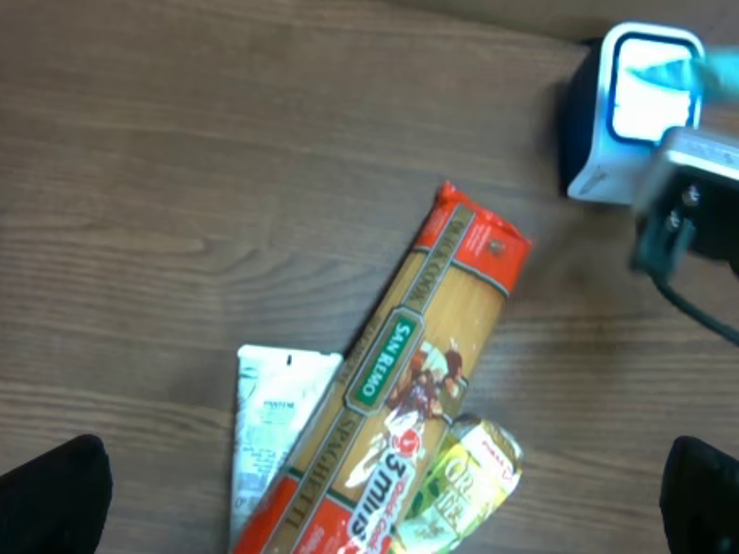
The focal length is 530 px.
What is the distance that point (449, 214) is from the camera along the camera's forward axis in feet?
1.330

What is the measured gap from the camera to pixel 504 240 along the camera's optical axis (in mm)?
401

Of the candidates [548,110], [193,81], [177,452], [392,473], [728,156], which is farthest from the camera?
[548,110]

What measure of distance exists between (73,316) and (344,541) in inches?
9.76

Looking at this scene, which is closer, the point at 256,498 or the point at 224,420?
the point at 256,498

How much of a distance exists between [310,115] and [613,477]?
1.239 ft

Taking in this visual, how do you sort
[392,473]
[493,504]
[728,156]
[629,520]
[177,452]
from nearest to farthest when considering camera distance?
[728,156] → [392,473] → [493,504] → [177,452] → [629,520]

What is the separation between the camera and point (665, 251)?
0.873 ft

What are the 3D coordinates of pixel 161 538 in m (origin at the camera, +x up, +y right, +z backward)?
(-0.174, -0.139, -0.349)

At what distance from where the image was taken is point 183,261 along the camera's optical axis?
0.400 meters

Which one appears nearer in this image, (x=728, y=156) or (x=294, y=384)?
(x=728, y=156)

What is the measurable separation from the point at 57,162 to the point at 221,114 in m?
0.130

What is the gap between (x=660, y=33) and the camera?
0.399 meters

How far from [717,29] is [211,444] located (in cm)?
55.4

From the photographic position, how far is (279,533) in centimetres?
29.4

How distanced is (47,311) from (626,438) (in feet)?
1.460

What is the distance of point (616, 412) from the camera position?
1.348 ft

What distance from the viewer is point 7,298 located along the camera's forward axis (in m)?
0.377

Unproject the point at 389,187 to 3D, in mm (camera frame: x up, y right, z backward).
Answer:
(75, 17, -438)

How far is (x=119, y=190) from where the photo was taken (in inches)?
16.10

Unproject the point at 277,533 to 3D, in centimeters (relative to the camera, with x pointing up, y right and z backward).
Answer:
(-14.5, -5.1, -29.5)

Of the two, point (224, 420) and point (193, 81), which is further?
point (193, 81)

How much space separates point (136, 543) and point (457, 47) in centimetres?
47.4
